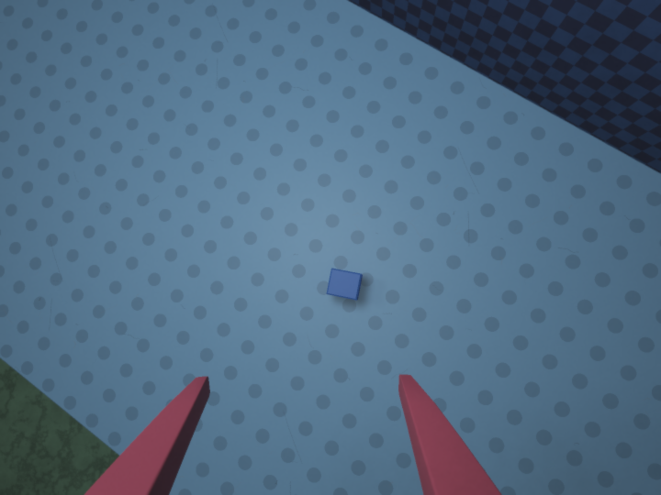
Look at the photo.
1. Estimate how far from the lens the point at (16, 271) is. Give it in mm. No need to be exact. Digits only.
513
2. The point at (519, 12) vs the block at pixel (344, 284): is the first one nearer the camera?
nope
3. Find the distance between the point at (333, 236) and the camera. Give it in mm. No need to be exact. Digits only.
478
4. Between the point at (74, 477) and the block at pixel (344, 284), what's the distance? Give it in mm. No need to be exact. Digits only.
1476
5. 300mm: is the point at (464, 278) farther than that from the camera?
yep
